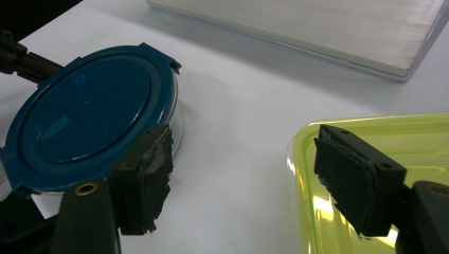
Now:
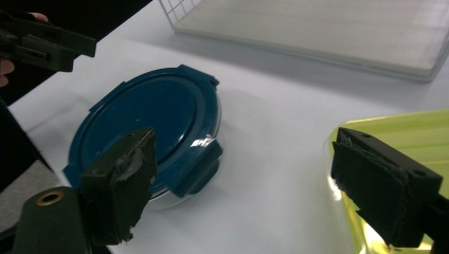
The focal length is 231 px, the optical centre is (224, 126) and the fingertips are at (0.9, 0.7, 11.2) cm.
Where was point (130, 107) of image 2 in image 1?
[81, 87]
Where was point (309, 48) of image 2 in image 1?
[288, 35]
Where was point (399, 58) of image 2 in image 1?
[378, 54]
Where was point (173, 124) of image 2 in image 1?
[124, 107]
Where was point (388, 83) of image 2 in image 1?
[363, 80]
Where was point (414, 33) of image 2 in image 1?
[396, 28]
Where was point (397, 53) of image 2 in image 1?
[377, 49]
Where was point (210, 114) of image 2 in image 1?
[164, 99]
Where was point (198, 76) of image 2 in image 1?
[158, 58]
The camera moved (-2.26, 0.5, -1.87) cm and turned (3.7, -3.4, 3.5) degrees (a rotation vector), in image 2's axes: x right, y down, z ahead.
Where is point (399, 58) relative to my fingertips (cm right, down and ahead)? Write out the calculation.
Same point in image 1: (378, 54)
Lens distortion: small
Corrected for the turn = (378, 54) rotated by (-3.7, 3.4, -3.5) degrees = (391, 58)
Parallax in x = 391 − 399 = -8 px, too small to triangulate
Estimated depth ≈ 23.7 cm
Right of the camera ≈ 18.2 cm
Down from the camera ≈ -7.1 cm
Offset = (right, down, depth) − fingertips = (18.2, -7.1, 23.7) − (0.9, 0.7, 11.2) = (17.3, -7.8, 12.5) cm
Between the fingers? no
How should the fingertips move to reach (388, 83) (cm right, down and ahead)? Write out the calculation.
Same point in image 1: (363, 80)
Lens distortion: small
Corrected for the turn = (363, 80) rotated by (-3.7, 3.4, -3.5) degrees = (378, 85)
Parallax in x = 378 − 388 = -10 px
Pixels from centre = 378 − 224 = 154 px
Depth = (focal length × move right − pixels from centre × move ahead) ÷ parallax = (231 × (-2.26) − 154 × (-1.87)) ÷ (-10) = (-522.06 − (-287.98)) ÷ (-10) = -234.08 ÷ (-10) = 23.4 cm
Right of the camera ≈ 16.8 cm
Down from the camera ≈ -4.5 cm
Offset = (right, down, depth) − fingertips = (16.8, -4.5, 23.4) − (0.9, 0.7, 11.2) = (15.9, -5.2, 12.2) cm
Between the fingers? no
